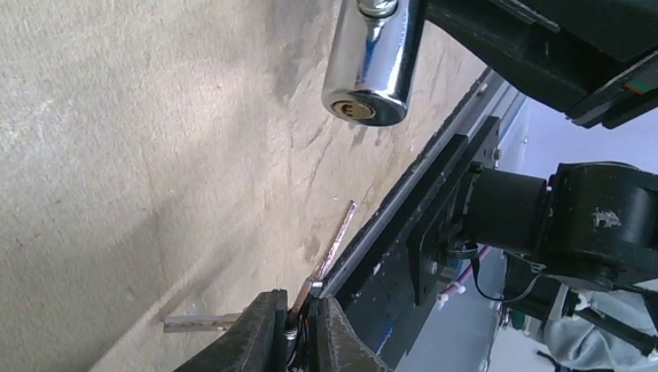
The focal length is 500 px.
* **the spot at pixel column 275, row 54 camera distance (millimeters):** 173
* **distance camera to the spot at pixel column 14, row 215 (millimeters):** 104
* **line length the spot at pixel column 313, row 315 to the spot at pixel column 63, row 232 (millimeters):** 63
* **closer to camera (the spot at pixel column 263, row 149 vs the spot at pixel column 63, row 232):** spot at pixel column 63, row 232
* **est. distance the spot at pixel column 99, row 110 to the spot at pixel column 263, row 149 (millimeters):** 68
